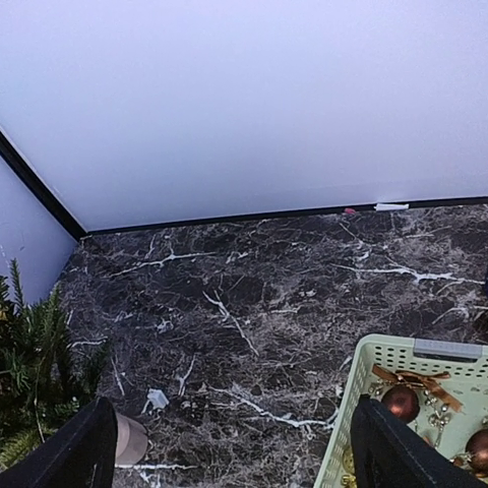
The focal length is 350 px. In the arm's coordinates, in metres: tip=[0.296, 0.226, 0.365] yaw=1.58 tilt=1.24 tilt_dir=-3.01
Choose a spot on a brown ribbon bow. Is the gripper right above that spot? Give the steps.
Brown ribbon bow: at (419, 381)
Going straight down, the gripper lands at: (340, 484)
Offset right in the image ≈ 0.118 m
Offset up in the image ≈ 0.107 m
Image right, in the arm's axes = (cos(yaw), sin(yaw)) = (cos(1.58), sin(1.58)) = (-0.009, 1.000)
Image up, in the arm's axes = (-sin(yaw), cos(yaw)) = (-1.000, -0.009)
Move = offset right × image right + offset up × image up = 0.118 × (-0.009, 1.000) + 0.107 × (-1.000, -0.009) = (-0.108, 0.117) m
Goal = tip + move = (0.296, 0.226) + (-0.108, 0.117) = (0.188, 0.343) m
Length of the move = √((-0.108)² + 0.117²) = 0.159 m
Lined up (within 0.02 m)? 0.159 ≥ 0.02, so no
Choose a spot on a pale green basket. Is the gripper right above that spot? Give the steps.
Pale green basket: at (478, 368)
Going straight down, the gripper lands at: (340, 484)
Offset right in the image ≈ 0.186 m
Offset up in the image ≈ 0.089 m
Image right, in the arm's axes = (cos(yaw), sin(yaw)) = (cos(1.58), sin(1.58)) = (-0.009, 1.000)
Image up, in the arm's axes = (-sin(yaw), cos(yaw)) = (-1.000, -0.009)
Move = offset right × image right + offset up × image up = 0.186 × (-0.009, 1.000) + 0.089 × (-1.000, -0.009) = (-0.091, 0.185) m
Goal = tip + move = (0.296, 0.226) + (-0.091, 0.185) = (0.205, 0.411) m
Length of the move = √((-0.091)² + 0.185²) = 0.206 m
Lined up (within 0.02 m)? 0.206 ≥ 0.02, so no
